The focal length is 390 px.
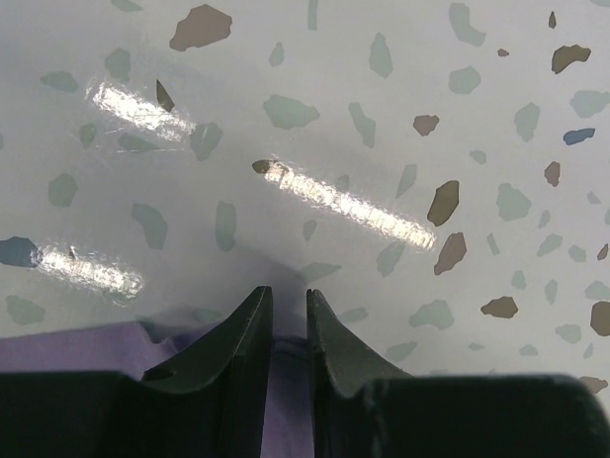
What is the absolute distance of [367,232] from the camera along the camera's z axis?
0.160m

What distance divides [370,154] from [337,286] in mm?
56

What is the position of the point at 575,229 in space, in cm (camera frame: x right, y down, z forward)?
(12.8, 0.0, 17.8)

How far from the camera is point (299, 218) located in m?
0.153

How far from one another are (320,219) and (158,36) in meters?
0.087

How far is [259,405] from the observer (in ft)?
0.328

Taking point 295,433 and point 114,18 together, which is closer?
point 114,18

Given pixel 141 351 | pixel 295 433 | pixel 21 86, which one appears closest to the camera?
pixel 21 86

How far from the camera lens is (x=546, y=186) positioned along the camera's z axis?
17.1 cm

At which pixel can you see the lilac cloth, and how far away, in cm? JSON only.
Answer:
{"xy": [289, 387], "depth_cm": 16.3}

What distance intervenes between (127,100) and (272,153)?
0.176ft

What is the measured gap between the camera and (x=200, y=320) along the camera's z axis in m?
0.154

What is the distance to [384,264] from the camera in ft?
0.537

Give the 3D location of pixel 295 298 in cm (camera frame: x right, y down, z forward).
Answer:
(-0.4, 2.9, 15.9)

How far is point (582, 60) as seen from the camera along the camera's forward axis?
16.2cm

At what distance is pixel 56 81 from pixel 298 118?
0.083 m

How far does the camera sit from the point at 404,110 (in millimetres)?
152

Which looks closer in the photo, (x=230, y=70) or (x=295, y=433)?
(x=230, y=70)
